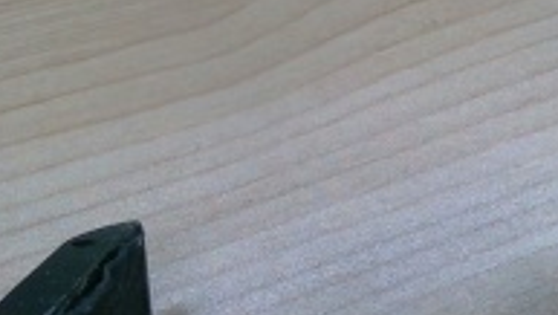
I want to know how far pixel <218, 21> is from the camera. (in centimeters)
14.5 cm
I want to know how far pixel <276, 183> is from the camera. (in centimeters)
12.0 cm
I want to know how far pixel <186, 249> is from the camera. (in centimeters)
11.3 cm
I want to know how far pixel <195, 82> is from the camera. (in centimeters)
13.5 cm
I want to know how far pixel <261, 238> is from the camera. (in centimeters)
11.3 cm
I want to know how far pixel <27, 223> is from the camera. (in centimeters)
11.7 cm
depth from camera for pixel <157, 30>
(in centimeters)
14.5 cm
